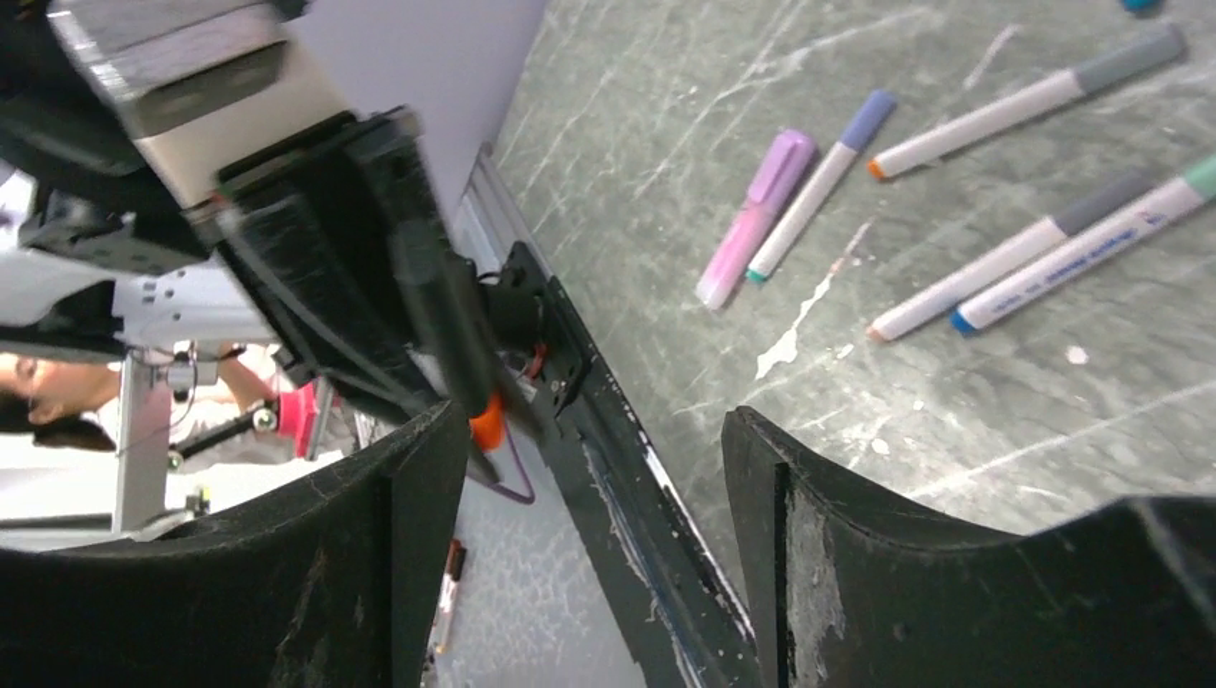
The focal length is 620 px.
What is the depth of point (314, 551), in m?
0.07
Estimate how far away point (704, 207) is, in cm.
43.1
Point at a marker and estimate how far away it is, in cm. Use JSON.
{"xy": [1159, 46], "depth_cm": 22.8}
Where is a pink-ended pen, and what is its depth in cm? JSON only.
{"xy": [792, 151], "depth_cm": 35.2}
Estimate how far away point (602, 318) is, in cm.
52.5
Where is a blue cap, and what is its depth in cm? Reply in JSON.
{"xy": [960, 323], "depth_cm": 27.2}
